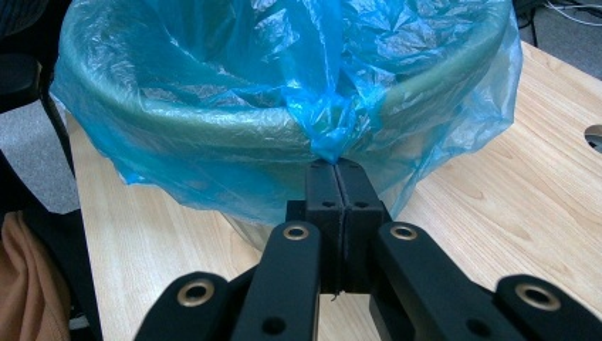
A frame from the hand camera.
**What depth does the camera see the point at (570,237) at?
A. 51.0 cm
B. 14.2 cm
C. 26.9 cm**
C. 26.9 cm

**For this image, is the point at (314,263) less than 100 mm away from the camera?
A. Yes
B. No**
A. Yes

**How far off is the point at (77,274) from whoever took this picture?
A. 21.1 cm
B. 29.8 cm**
B. 29.8 cm

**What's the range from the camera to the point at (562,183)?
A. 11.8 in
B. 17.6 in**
A. 11.8 in

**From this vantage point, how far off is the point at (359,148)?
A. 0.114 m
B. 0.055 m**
A. 0.114 m

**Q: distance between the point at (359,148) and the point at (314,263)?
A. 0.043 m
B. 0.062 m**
B. 0.062 m

